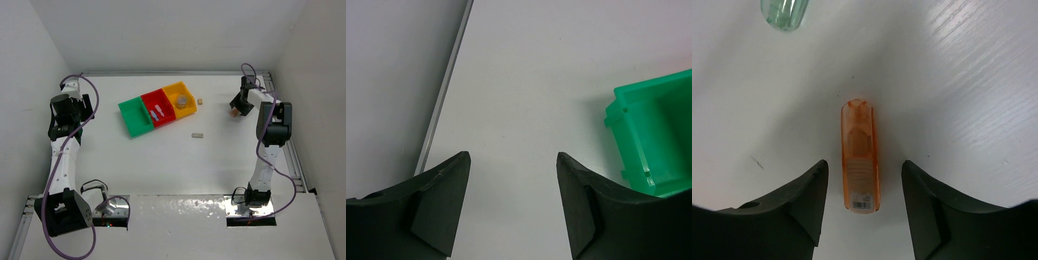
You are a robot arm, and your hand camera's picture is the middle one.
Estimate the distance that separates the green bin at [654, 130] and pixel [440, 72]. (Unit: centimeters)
44.6 centimeters
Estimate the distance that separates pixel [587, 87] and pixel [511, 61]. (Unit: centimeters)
15.1 centimeters
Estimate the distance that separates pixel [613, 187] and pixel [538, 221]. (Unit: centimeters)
28.3 centimeters
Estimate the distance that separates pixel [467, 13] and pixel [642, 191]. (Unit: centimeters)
48.3 centimeters
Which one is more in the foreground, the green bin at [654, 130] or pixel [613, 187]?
pixel [613, 187]
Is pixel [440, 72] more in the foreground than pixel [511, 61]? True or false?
false
